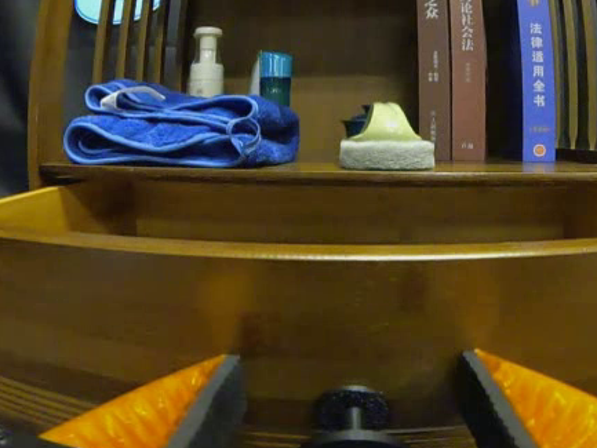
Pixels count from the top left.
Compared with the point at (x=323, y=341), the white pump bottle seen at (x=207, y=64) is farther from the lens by 36.9 cm.
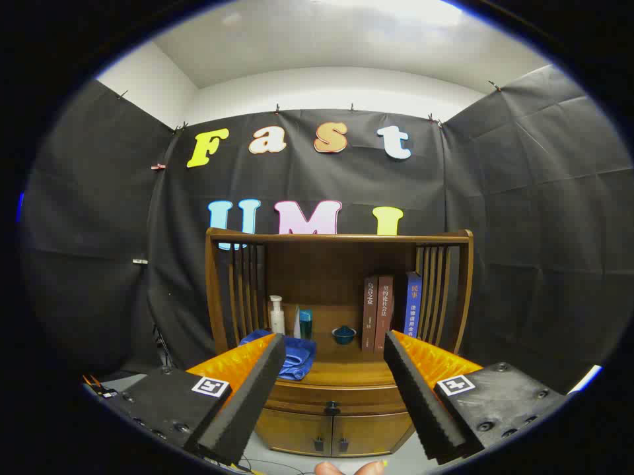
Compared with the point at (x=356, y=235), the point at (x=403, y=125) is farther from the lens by 73.8 cm.
